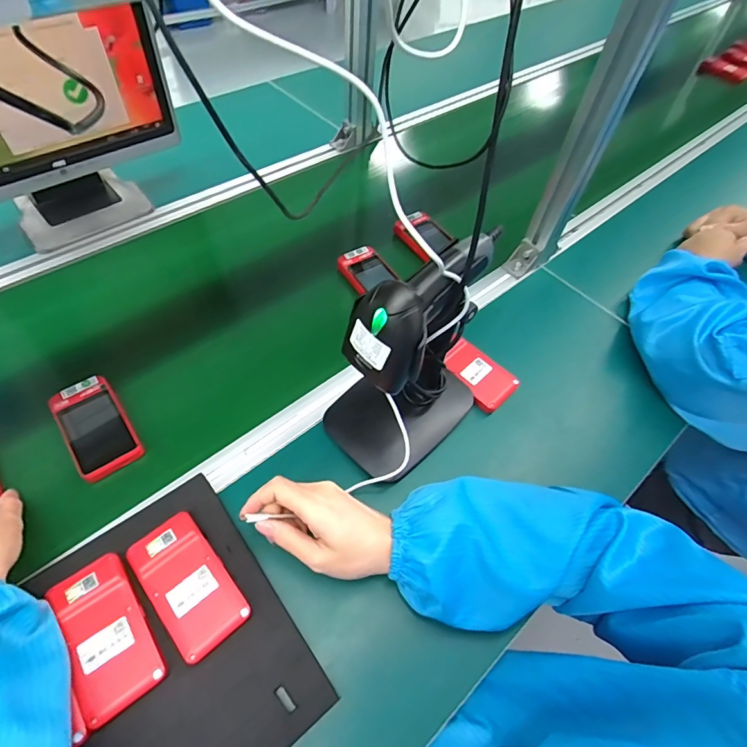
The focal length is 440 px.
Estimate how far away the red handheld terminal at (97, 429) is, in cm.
49.9
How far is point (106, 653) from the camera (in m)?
0.36
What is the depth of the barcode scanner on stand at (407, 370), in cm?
43.7
